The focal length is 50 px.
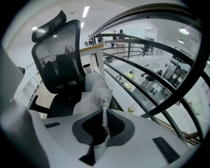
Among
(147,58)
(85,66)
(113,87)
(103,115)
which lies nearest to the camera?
(103,115)

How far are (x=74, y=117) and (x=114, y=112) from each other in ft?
0.23

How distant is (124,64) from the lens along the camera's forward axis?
4.855 ft

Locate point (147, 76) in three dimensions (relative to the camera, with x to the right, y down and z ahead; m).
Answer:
(3.124, -0.607, 3.053)

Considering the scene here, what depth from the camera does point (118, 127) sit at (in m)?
0.06

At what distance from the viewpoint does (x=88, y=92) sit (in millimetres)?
150

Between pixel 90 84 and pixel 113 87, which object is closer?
pixel 90 84

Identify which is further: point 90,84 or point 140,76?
point 140,76

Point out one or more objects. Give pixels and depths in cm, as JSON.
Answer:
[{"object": "cloth", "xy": [95, 98], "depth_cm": 12.9}, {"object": "armrest", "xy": [93, 80], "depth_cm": 18.7}]

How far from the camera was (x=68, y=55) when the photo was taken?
0.873ft

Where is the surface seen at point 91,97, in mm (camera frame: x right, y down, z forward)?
(-39, 37, 137)

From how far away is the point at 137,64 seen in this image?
1.050 ft

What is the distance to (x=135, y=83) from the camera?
410 millimetres

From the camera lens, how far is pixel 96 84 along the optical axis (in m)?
0.15

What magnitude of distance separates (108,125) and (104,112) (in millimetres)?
31

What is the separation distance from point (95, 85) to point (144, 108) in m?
0.55

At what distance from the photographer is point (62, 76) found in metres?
0.33

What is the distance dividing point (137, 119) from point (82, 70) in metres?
0.39
